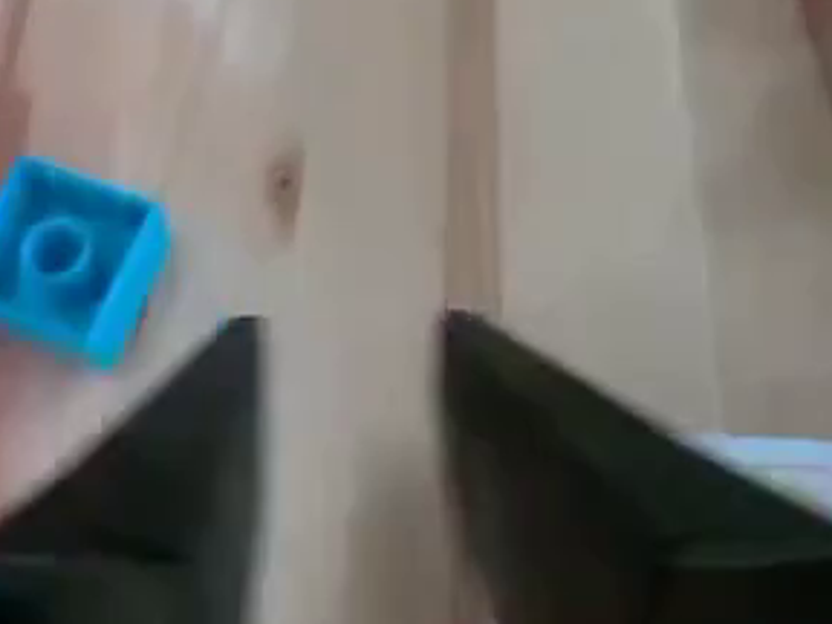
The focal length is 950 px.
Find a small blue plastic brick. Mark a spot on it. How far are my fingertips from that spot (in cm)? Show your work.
Where the fingertips would meet: at (372, 366), depth ~ 10.9 cm
Small blue plastic brick: at (59, 267), depth ~ 19.0 cm
Forward = object depth - fingertip depth = 19.0 - 10.9 = 8.1 cm
Right of the fingertips ~ -5.5 cm
Down from the fingertips ~ -0.6 cm
Straight-line distance = sqrt(forward**2 + right**2 + down**2) = sqrt(8.1**2 + (-5.5)**2 + (-0.6)**2) = 9.8 cm
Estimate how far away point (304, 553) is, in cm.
18.1
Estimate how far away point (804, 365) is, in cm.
19.3
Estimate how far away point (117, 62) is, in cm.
22.9
